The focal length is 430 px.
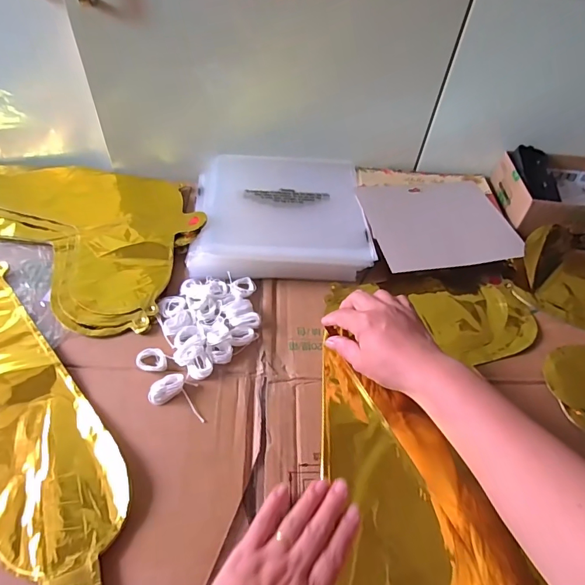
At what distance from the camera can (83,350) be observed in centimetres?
45.2

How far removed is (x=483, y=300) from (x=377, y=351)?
20.1 cm

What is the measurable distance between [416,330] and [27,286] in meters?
0.434

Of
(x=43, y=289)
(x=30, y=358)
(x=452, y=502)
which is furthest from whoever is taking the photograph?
(x=43, y=289)

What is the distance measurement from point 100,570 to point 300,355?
0.826 ft

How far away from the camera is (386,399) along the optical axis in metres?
0.456

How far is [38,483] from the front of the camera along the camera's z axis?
1.185 ft

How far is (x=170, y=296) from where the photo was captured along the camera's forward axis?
0.503 m

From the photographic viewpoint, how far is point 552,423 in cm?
44.2

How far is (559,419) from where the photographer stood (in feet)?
1.450

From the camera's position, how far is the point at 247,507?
0.371 m

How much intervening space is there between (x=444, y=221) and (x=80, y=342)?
0.483m

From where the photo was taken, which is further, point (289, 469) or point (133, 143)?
point (133, 143)

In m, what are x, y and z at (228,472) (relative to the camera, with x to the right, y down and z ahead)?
(-0.057, 0.159, 0.384)

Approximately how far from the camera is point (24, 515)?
345mm

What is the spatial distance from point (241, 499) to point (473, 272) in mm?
397

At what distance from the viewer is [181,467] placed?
1.254 ft

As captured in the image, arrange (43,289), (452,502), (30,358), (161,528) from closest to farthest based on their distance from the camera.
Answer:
(161,528)
(452,502)
(30,358)
(43,289)

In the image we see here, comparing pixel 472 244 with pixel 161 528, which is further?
pixel 472 244

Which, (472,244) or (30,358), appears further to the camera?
(472,244)

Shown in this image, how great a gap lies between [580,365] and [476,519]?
22.8cm

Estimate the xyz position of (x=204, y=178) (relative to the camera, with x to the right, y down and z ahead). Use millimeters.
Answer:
(-129, -166, 630)

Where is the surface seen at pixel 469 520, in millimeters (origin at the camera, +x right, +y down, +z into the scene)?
(155, 199, 378)
